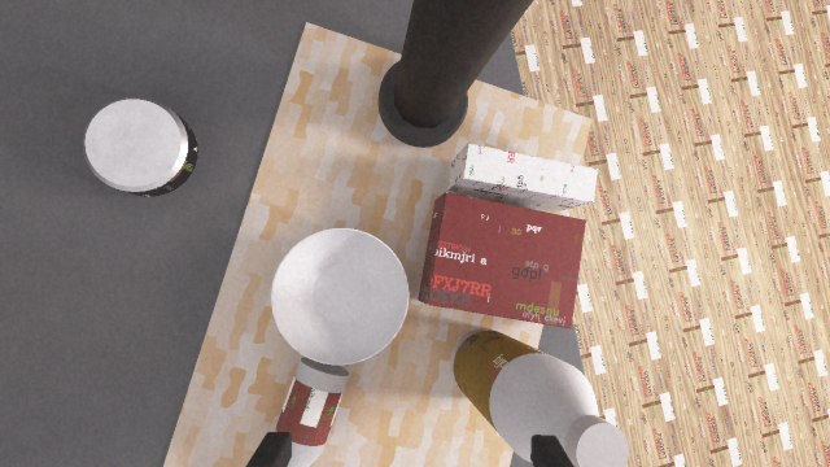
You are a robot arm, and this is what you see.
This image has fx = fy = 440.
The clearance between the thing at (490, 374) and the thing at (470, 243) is 1.6 cm.
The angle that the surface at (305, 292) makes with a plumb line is 56 degrees.
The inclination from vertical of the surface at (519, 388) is 27 degrees.
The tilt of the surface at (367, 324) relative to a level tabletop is 37 degrees.
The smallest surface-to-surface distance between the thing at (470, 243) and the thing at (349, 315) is 1.4 cm.
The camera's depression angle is 81 degrees.
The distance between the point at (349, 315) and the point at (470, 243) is 13.7 cm.
